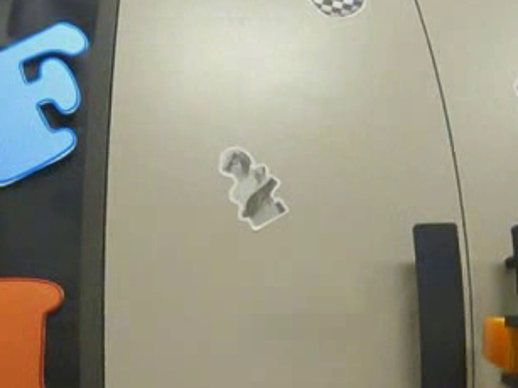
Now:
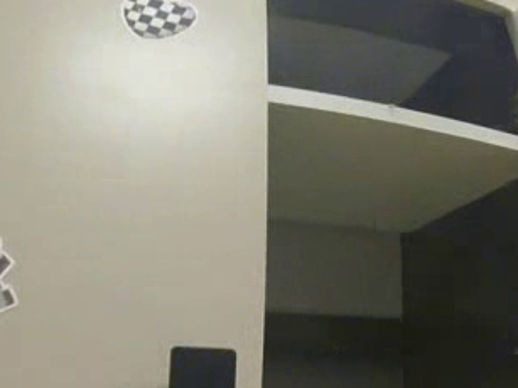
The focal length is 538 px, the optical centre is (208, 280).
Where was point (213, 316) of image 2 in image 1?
[430, 219]
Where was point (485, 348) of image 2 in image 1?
out of view
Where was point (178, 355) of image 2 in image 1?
[421, 240]
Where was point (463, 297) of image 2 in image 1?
out of view
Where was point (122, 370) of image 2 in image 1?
[372, 262]
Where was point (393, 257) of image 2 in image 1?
out of view
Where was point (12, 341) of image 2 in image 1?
[288, 247]
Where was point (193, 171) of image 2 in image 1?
[395, 116]
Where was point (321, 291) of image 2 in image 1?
hidden
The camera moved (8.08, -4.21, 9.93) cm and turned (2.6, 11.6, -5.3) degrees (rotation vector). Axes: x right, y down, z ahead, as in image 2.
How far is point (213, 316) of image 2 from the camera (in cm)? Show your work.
In image 1: (430, 219)
Lens distortion: too large to triangulate
Depth by eye ≈ 27.6 cm
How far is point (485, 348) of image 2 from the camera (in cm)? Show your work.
In image 1: out of view, so can't triangulate
Depth by eye ≈ 45.0 cm
